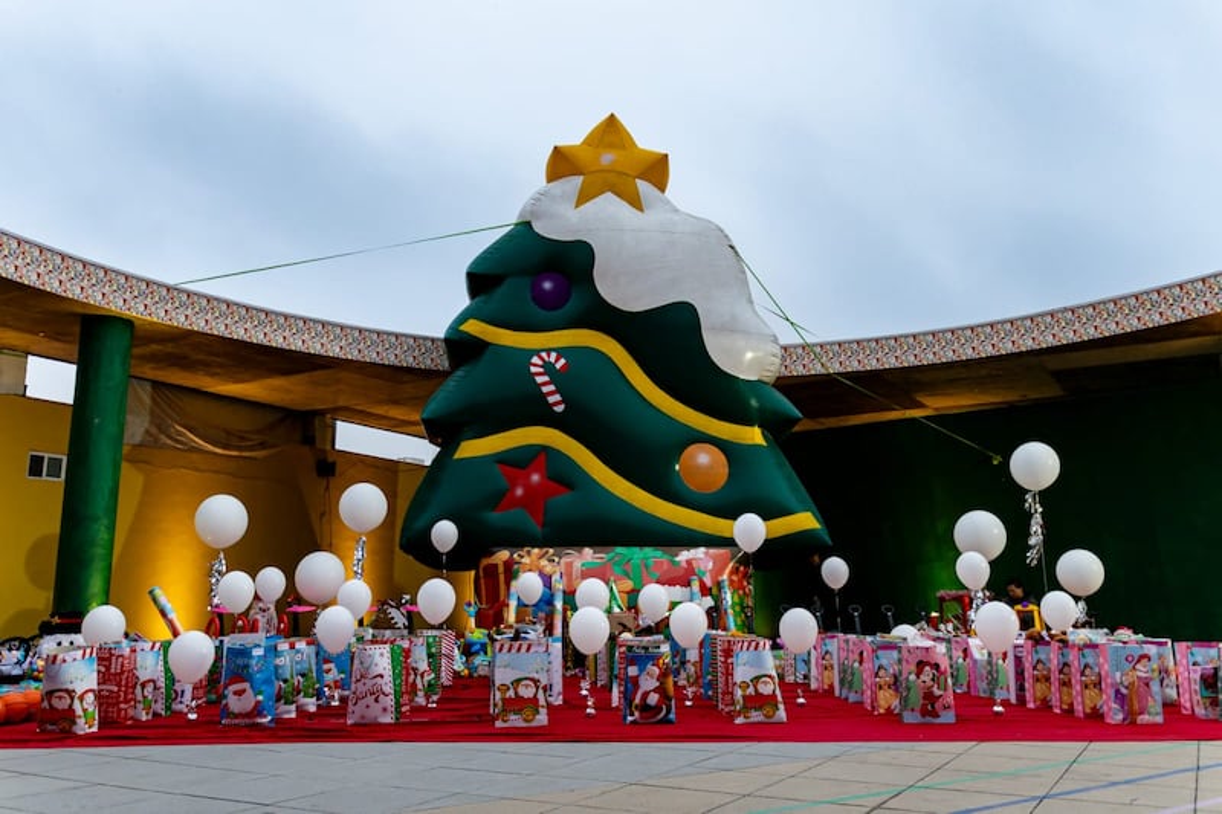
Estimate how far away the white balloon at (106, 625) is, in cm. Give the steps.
Opposite edges: (81, 625), (126, 625)
Real span ≈ 33.4 cm
Span in the image = 126 − 81 = 45 px
Focal length ≈ 940 px
Distance = focal length × real span / span in the image = 940 × 33.4 / 45 = 697.7 cm
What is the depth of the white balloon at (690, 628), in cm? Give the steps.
Opposite edges: (689, 601), (688, 649)
Real span ≈ 35.7 cm
Span in the image = √((689 − 688)² + (649 − 601)²) = 48 px
Distance = focal length × real span / span in the image = 940 × 35.7 / 48 = 699.1 cm
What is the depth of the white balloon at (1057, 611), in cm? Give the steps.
Opposite edges: (1058, 590), (1058, 632)
Real span ≈ 32.1 cm
Span in the image = 632 − 590 = 42 px
Distance = focal length × real span / span in the image = 940 × 32.1 / 42 = 718.4 cm
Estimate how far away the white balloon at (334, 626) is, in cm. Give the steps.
Opposite edges: (335, 605), (335, 654)
Real span ≈ 35.9 cm
Span in the image = 654 − 605 = 49 px
Distance = focal length × real span / span in the image = 940 × 35.9 / 49 = 688.7 cm
